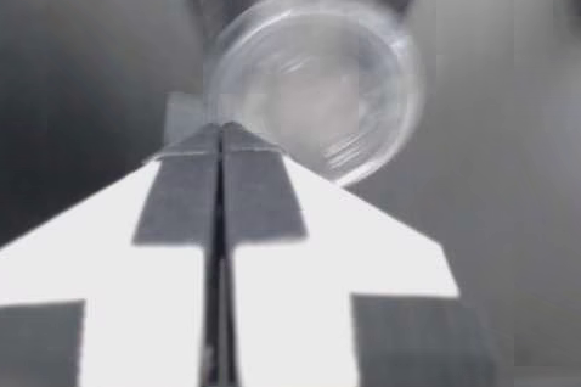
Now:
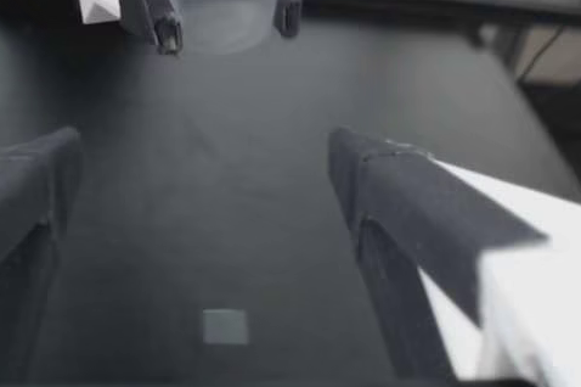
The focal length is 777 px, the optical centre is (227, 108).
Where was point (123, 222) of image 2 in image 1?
out of view
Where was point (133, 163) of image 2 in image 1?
out of view
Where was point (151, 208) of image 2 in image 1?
out of view
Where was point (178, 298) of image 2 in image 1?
[146, 69]
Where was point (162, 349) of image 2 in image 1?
[117, 129]
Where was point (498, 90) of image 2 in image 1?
out of view
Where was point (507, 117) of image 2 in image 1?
out of view
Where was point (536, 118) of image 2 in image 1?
out of view
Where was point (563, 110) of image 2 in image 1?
out of view
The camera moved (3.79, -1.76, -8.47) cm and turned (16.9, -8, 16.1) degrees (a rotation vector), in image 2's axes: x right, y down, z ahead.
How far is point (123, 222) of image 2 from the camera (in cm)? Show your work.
Same point in image 1: out of view, so can't triangulate
Depth by eye ≈ 37.0 cm
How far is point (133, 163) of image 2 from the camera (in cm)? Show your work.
Same point in image 1: out of view, so can't triangulate
Depth by eye ≈ 40.4 cm
